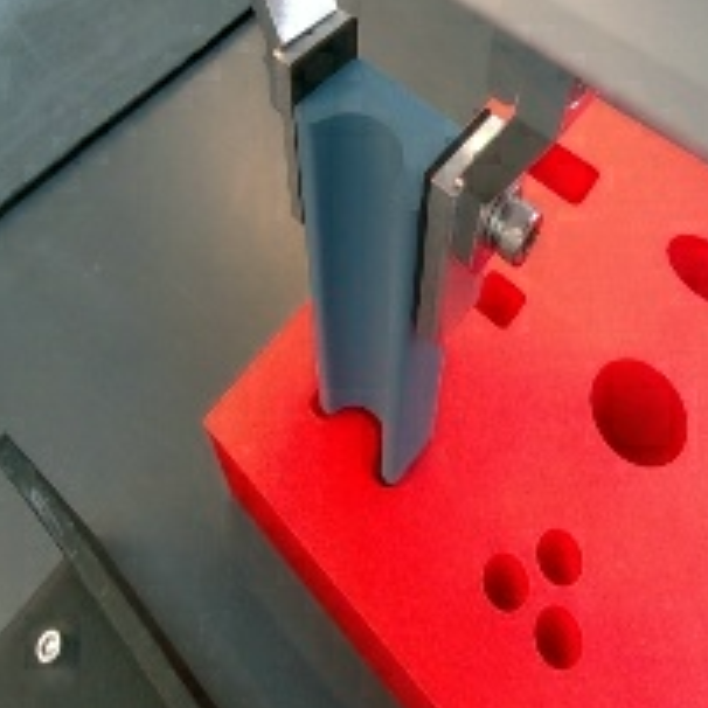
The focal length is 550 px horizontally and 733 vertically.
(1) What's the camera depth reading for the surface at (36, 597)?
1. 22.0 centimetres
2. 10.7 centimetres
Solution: 1.
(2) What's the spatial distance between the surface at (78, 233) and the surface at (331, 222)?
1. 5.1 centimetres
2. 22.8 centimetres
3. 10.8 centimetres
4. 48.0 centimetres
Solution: 2.
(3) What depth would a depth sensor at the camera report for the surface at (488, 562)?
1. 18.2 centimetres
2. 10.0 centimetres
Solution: 1.
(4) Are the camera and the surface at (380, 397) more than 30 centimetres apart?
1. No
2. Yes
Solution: 1.
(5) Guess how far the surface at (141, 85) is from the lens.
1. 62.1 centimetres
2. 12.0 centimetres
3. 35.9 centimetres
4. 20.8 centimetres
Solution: 3.
